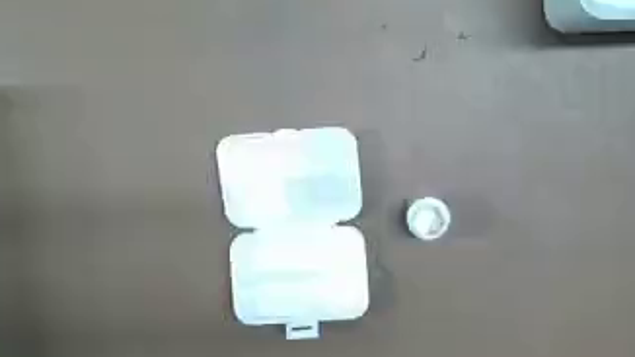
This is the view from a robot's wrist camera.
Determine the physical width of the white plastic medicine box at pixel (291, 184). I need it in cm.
9.7 centimetres
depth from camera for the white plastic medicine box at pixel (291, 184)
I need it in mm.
596 millimetres
